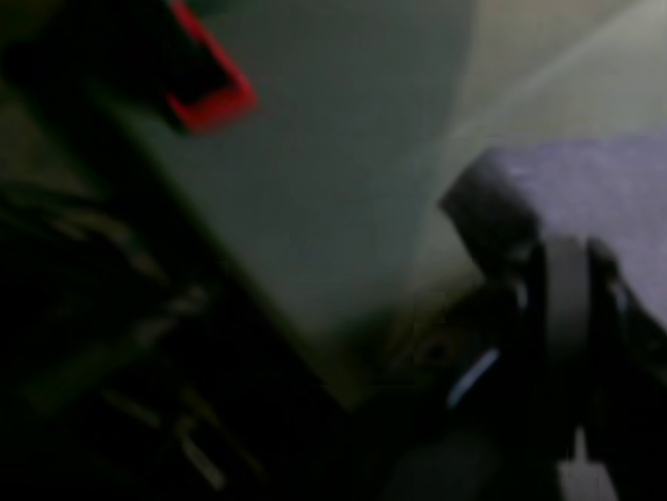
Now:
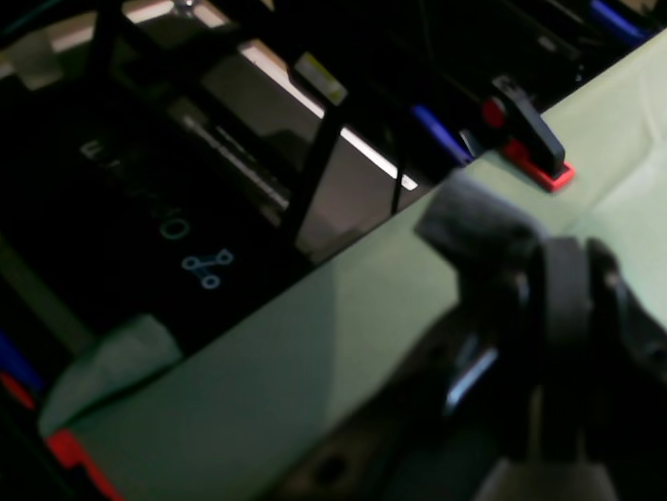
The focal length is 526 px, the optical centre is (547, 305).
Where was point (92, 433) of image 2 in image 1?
[204, 14]
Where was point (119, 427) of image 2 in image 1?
[234, 14]
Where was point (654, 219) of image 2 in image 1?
out of view
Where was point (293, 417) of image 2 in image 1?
[429, 42]
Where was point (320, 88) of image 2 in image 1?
out of view
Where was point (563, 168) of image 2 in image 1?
out of view
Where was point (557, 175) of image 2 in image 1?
out of view
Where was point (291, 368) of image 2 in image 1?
out of view
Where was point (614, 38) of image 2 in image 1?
out of view
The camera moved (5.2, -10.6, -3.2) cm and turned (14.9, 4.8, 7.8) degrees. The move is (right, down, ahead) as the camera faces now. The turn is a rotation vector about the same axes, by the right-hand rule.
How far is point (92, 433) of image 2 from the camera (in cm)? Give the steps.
Same point in image 1: (204, 14)
Lens distortion: small
With the camera's turn undone = (204, 14) rotated by (-14.9, -4.8, -7.8) degrees = (147, 210)
Disparity in y = 210 - 433 = -223 px
Pixels from centre = 210 - 305 = -95 px
Depth = (focal length · move down - pixels from centre · move ahead) / disparity = (526 · (-10.6) - (-95) · (-3.2)) / (-223) = (-5575.6 - 304) / (-223) = -5879.6 / (-223) = 26.4 cm
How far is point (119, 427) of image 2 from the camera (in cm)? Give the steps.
Same point in image 1: (234, 14)
Lens distortion: small
With the camera's turn undone = (234, 14) rotated by (-14.9, -4.8, -7.8) degrees = (177, 207)
Disparity in y = 207 - 427 = -220 px
Pixels from centre = 207 - 305 = -98 px
Depth = (focal length · move down - pixels from centre · move ahead) / disparity = (526 · (-10.6) - (-98) · (-3.2)) / (-220) = (-5575.6 - 313.6) / (-220) = -5889.2 / (-220) = 26.8 cm
